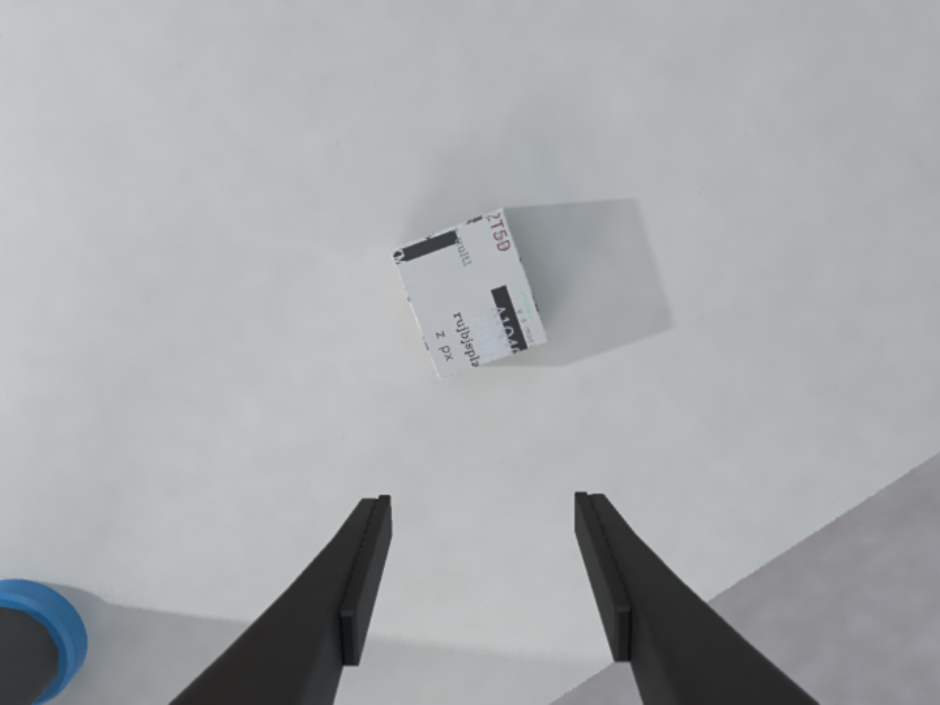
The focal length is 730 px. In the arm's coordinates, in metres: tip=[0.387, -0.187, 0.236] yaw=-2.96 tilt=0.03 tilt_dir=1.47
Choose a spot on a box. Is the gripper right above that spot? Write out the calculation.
Box: at (469, 294)
Going straight down, the gripper lands at: (482, 287)
Offset right in the image ≈ -0.008 m
Offset up in the image ≈ -0.004 m
Image right, in the arm's axes = (cos(yaw), sin(yaw)) = (cos(-2.96), sin(-2.96)) = (-0.984, -0.181)
Image up, in the arm's axes = (-sin(yaw), cos(yaw)) = (0.181, -0.984)
Move = offset right · image right + offset up · image up = -0.008 · (-0.984, -0.181) + (-0.004) · (0.181, -0.984) = (0.007, 0.005) m
New position = tip + move = (0.387, -0.187) + (0.007, 0.005) = (0.394, -0.182) m
Length of the move = √(0.007² + 0.005²) = 0.009 m
Lined up (within 0.02 m)? 0.009 < 0.02, so yes
